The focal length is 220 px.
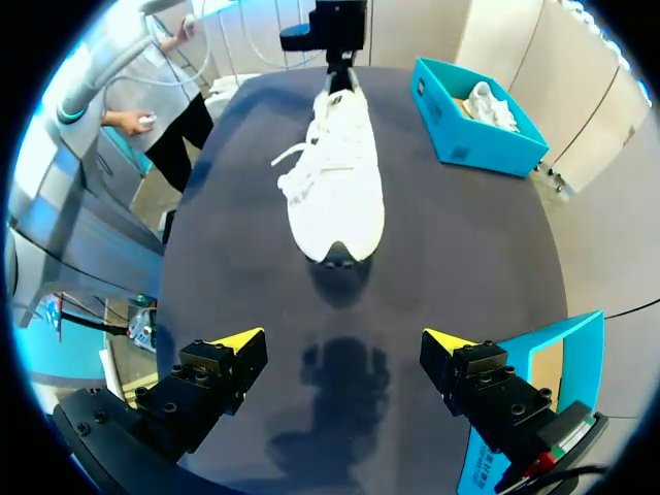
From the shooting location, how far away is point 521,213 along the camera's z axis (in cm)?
40.2

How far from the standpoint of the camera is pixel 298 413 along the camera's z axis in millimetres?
282

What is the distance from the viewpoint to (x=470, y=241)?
14.87 inches

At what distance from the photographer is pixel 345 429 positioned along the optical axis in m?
0.27

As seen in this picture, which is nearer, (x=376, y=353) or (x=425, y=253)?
(x=376, y=353)

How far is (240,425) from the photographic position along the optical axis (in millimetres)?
267

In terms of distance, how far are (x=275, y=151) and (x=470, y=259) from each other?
489 millimetres

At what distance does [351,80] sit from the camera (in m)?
0.23

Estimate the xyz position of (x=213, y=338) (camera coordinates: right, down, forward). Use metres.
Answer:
(-0.237, 0.154, 0.322)

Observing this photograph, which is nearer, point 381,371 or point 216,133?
point 381,371

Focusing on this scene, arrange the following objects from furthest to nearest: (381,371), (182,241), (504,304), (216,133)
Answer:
(216,133) > (182,241) > (504,304) > (381,371)

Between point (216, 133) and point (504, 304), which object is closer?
point (504, 304)

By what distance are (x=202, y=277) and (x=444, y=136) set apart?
23.34 inches

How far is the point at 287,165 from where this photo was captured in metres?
0.44

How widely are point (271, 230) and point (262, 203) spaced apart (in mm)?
68

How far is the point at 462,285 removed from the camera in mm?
350

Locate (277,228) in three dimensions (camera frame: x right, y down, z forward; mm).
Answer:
(-124, -47, 391)

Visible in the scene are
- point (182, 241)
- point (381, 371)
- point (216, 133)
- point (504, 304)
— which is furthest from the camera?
point (216, 133)

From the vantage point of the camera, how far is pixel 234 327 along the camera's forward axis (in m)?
0.33

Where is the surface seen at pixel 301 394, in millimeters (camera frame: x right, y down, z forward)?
(-69, 228, 294)

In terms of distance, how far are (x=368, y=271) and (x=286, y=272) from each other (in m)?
0.14

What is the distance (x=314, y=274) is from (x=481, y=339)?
32.5 centimetres

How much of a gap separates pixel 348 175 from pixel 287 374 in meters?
0.31
